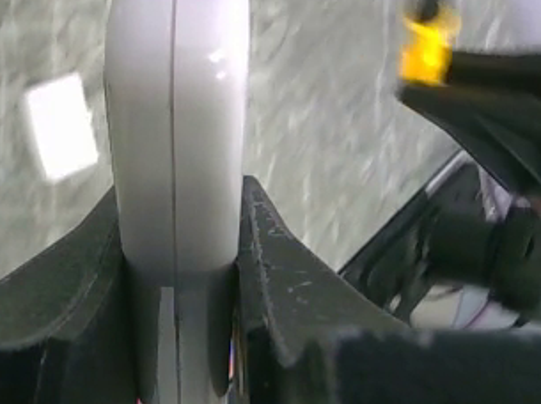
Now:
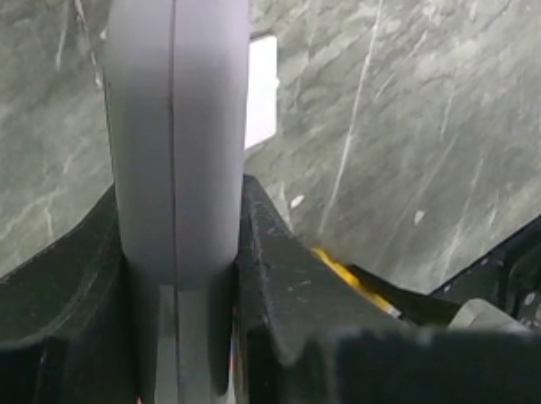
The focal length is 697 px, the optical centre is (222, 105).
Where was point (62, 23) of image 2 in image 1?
out of view
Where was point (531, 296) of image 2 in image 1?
[396, 301]
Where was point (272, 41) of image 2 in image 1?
[76, 80]
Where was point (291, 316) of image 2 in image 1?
on the gripper
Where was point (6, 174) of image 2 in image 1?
out of view
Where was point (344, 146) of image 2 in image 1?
hidden
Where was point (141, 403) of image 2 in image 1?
on the gripper
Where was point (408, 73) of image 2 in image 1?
hidden
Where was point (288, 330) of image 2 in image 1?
on the gripper
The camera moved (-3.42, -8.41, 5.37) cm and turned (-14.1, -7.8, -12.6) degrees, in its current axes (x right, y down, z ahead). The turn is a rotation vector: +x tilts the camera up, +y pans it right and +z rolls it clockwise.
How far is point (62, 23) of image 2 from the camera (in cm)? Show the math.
Same point in image 1: out of view, so can't triangulate
Estimated depth ≈ 24.2 cm
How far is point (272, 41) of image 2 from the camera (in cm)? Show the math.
Same point in image 1: (76, 80)
Lens distortion: small
Corrected for the turn = (76, 80) rotated by (14.1, 7.8, 12.6) degrees = (197, -116)
Parallax in y = -116 - 41 = -157 px
Pixels from centre = -116 - 105 = -221 px
Depth = (focal length × move down - pixels from centre × move ahead) / parallax = (697 × (-8.41) - (-221) × 5.37) / (-157) = (-5861.77 - (-1186.77)) / (-157) = -4675 / (-157) = 29.8 cm
